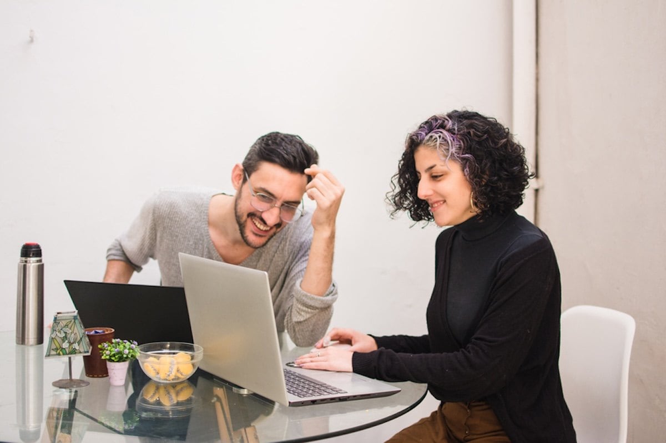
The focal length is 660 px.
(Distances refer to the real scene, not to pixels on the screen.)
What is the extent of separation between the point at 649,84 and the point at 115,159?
86.2 inches

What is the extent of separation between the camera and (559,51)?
10.1ft

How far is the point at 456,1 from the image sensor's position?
10.8 feet

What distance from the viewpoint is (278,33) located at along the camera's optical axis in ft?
10.2

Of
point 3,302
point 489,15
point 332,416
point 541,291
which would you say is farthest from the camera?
point 489,15

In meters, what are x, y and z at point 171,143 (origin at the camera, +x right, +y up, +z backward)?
(-0.73, 0.36, -2.98)

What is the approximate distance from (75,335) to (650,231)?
1.97m

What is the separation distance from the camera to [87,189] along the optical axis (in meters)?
2.88

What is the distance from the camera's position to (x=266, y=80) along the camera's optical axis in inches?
123

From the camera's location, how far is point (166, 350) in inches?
64.5

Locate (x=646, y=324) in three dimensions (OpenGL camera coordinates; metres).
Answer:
(1.15, -0.38, -2.41)

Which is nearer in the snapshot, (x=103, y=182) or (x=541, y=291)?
(x=541, y=291)

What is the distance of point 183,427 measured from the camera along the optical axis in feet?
4.19

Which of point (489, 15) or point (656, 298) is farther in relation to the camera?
point (489, 15)

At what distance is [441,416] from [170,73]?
1950 millimetres

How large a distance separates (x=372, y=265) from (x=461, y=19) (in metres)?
1.32

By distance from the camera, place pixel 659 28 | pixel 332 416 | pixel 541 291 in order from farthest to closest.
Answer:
pixel 659 28, pixel 541 291, pixel 332 416

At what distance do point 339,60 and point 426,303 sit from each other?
4.23ft

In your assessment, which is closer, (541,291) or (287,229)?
(541,291)

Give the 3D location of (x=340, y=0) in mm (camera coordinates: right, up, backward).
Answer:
(36, 1069, -3184)

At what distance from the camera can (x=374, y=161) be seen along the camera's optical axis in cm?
326

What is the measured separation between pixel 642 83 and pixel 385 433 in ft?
6.42

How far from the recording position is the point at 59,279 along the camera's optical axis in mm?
2859
